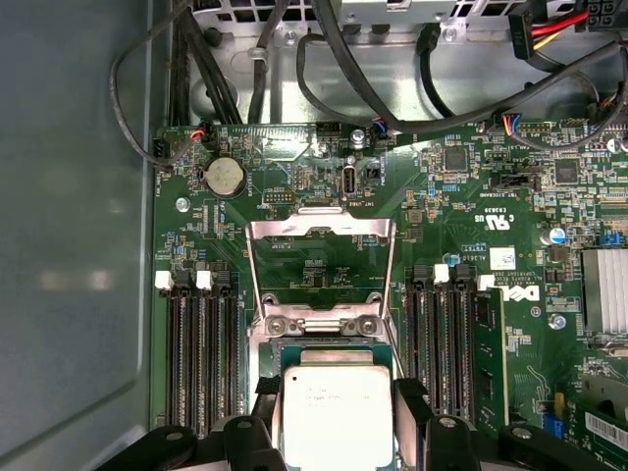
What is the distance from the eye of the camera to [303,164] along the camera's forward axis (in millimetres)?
209

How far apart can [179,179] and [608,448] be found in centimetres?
23.1

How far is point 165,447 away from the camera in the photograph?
0.314 ft

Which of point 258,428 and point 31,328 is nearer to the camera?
point 258,428

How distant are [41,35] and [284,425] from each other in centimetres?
16.1

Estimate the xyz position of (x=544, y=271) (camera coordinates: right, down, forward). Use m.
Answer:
(0.120, 0.016, 0.200)

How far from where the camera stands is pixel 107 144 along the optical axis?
0.170 m

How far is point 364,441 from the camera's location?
14.5 centimetres

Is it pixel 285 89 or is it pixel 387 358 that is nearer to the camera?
pixel 387 358

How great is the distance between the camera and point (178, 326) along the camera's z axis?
0.200 metres

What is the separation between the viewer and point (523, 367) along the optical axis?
7.75 inches

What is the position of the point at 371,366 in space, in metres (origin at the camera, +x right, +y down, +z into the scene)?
(0.022, 0.048, 0.148)

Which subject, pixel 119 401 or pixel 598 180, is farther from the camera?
pixel 598 180

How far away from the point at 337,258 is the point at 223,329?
70 mm

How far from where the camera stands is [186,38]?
8.72 inches

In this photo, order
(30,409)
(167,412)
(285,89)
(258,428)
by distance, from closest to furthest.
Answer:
1. (258,428)
2. (30,409)
3. (167,412)
4. (285,89)

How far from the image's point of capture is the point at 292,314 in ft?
0.635

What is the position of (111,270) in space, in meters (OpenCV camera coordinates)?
(-0.091, 0.013, 0.173)

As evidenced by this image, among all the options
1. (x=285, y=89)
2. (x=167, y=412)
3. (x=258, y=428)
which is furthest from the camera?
(x=285, y=89)

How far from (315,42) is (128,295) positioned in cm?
17.4

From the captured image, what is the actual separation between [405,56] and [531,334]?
6.65 inches

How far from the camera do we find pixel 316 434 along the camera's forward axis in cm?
14.6

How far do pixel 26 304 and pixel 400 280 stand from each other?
0.158m
